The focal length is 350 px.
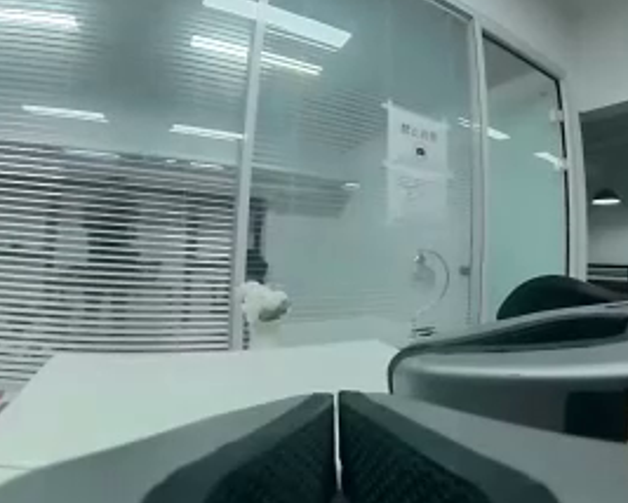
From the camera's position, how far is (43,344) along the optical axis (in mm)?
835

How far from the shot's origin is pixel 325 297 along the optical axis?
1.175 m

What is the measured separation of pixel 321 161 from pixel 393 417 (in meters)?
1.110

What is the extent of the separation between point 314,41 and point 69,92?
0.813m

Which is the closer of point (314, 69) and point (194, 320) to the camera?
point (194, 320)

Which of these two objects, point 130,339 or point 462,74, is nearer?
point 130,339

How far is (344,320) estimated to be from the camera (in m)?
1.209

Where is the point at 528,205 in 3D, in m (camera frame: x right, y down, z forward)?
(1.116, -0.222, 1.667)

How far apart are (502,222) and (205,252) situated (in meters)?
1.341

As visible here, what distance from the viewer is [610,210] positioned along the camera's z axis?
3.598 m

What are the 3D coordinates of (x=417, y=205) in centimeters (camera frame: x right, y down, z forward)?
(40.0, -17.4, 132.8)

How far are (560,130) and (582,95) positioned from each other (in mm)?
347

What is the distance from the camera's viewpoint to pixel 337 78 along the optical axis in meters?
1.167

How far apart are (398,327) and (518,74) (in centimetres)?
155.2

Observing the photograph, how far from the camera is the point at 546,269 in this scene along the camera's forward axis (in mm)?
1741

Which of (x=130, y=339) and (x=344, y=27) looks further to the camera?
(x=344, y=27)

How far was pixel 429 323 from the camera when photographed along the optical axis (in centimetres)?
137.1

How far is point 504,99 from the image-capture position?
1595 mm

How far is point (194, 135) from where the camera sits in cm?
98.1

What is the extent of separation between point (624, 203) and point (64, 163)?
513.8 cm

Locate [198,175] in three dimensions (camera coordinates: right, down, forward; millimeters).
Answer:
(-337, -219, 994)

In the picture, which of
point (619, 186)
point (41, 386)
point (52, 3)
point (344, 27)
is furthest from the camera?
point (619, 186)

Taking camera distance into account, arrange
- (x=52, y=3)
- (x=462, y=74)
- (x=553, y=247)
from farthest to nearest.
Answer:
(x=553, y=247) > (x=462, y=74) > (x=52, y=3)
